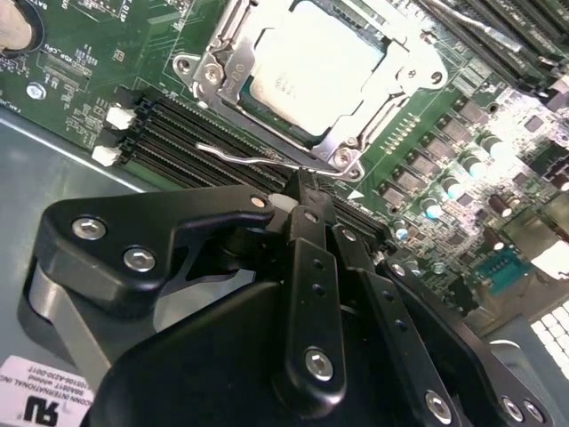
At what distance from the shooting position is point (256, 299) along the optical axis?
8.0 centimetres

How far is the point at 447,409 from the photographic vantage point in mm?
65

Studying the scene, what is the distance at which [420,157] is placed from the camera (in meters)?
0.165

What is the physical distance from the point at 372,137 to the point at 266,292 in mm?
105

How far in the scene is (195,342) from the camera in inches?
2.48

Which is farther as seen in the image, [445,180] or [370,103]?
[445,180]

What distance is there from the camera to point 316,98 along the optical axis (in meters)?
0.150

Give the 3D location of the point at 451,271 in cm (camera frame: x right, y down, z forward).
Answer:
(10.2, 3.6, 21.3)

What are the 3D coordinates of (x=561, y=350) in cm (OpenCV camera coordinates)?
(13.3, 6.6, 16.6)

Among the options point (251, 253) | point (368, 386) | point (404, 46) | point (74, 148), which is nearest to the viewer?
point (368, 386)

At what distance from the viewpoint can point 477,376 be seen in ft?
0.274

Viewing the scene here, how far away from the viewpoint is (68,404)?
97mm

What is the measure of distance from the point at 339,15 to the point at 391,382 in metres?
0.129

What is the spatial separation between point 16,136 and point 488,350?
0.656 feet

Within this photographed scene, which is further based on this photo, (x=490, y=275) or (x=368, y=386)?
(x=490, y=275)

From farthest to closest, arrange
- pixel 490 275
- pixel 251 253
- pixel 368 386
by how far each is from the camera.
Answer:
pixel 490 275 → pixel 251 253 → pixel 368 386

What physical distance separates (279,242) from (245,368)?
5.1 cm

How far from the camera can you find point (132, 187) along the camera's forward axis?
177 millimetres

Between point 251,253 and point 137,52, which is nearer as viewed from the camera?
point 251,253

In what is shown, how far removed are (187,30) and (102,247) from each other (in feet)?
0.365

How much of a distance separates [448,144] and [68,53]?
175mm

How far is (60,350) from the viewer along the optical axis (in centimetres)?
7.6

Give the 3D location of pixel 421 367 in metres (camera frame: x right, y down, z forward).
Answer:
(0.029, 0.032, 0.072)
